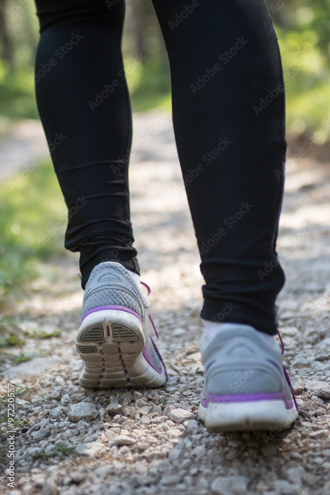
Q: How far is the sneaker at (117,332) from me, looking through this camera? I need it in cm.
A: About 64.0 centimetres.
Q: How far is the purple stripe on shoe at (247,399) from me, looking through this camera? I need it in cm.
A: About 55.9 centimetres.
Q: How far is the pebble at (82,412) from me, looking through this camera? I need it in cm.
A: About 67.0 centimetres.
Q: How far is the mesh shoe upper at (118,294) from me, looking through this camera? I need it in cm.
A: About 65.3 centimetres.
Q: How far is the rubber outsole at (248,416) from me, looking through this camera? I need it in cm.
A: About 55.0 centimetres.
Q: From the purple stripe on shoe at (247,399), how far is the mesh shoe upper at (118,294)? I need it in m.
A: About 0.161 metres.
